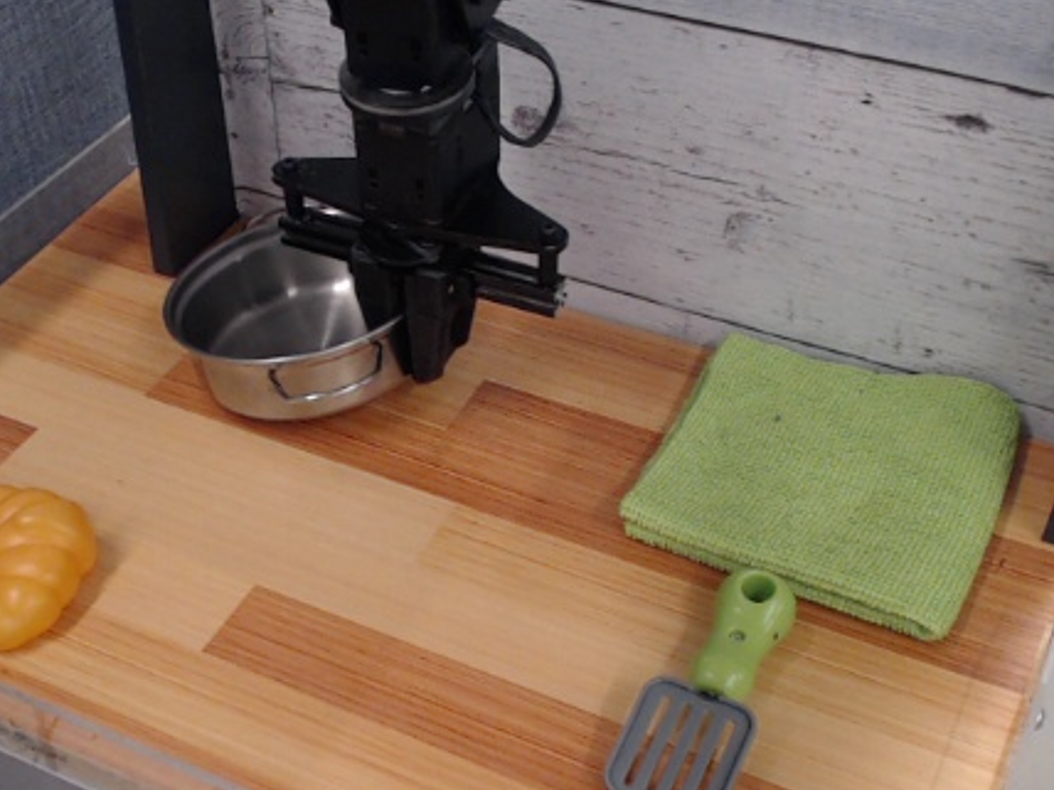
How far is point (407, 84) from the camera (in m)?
0.430
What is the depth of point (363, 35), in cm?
42.3
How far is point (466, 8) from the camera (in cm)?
41.2
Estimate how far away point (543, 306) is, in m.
0.475
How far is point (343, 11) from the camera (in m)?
0.420
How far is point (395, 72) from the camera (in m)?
0.428
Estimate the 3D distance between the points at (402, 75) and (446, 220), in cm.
5.3
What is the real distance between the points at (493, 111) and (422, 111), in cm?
5.3
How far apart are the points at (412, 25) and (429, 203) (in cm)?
5.8
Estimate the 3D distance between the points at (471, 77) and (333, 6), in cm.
4.4
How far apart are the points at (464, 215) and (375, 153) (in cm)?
3.5
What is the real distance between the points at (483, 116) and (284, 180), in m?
0.068
